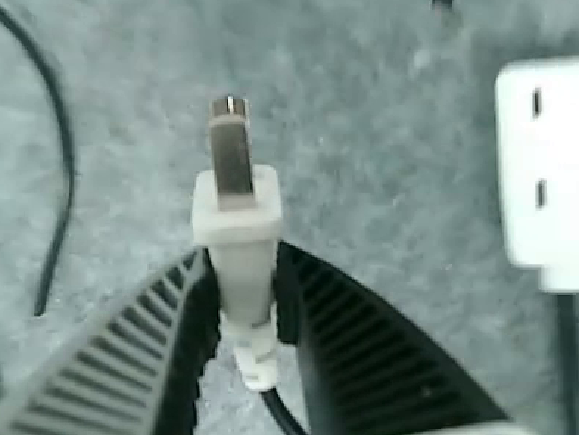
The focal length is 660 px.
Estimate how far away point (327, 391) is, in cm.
9.0
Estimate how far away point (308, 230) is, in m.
0.199
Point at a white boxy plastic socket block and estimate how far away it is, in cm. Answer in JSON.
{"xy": [566, 123], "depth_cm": 15.9}
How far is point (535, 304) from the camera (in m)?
0.185
